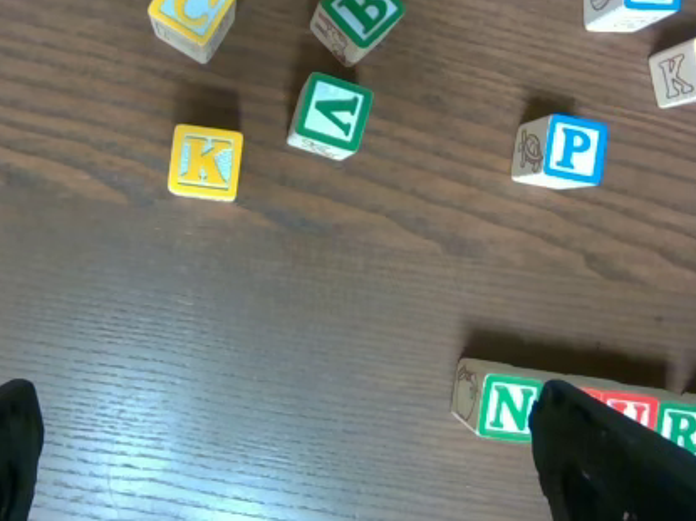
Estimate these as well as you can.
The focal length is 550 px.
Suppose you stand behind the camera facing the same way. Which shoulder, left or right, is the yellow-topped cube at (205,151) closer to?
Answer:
left
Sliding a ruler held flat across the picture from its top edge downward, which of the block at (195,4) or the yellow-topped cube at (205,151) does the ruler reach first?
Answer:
the block
